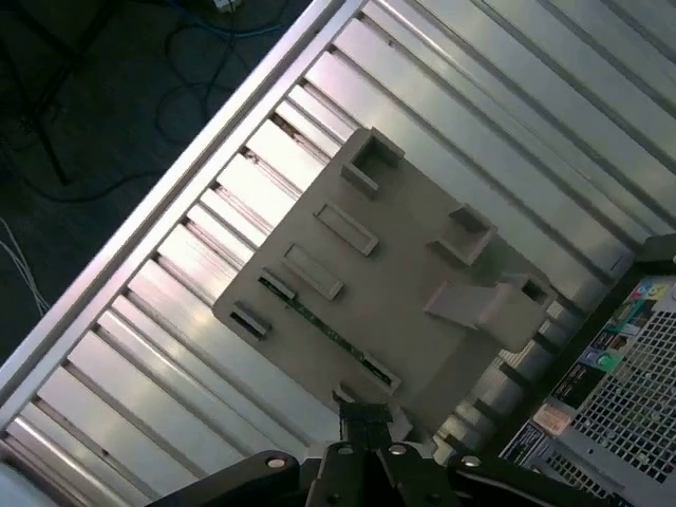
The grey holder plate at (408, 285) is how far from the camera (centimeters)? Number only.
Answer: 35.7
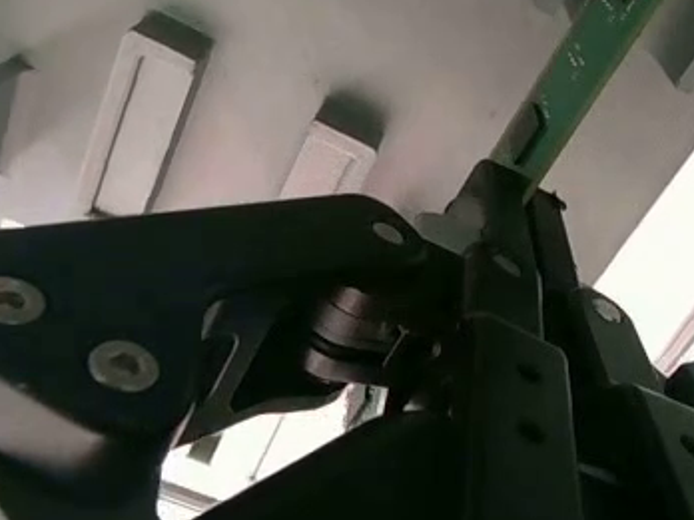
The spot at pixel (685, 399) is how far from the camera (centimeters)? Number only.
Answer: 11.5
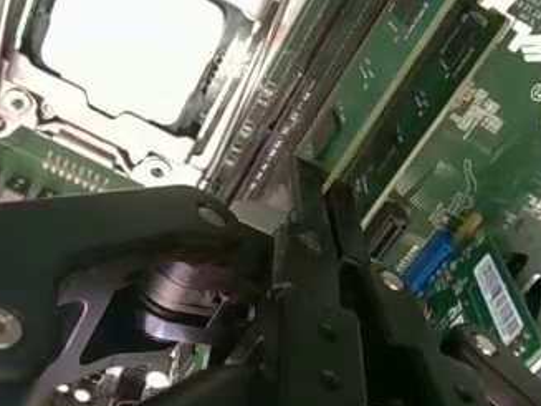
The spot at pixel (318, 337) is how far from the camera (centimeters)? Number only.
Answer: 9.4
